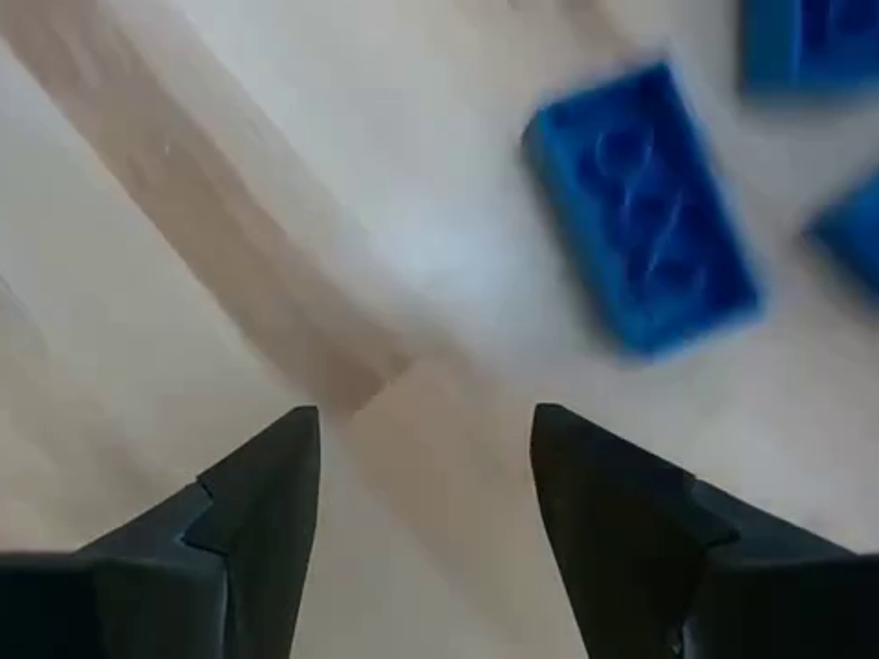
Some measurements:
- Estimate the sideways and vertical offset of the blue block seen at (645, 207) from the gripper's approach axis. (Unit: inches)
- 2.0 inches to the right, 1.4 inches up.
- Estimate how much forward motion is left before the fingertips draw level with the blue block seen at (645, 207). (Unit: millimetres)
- 39 millimetres.
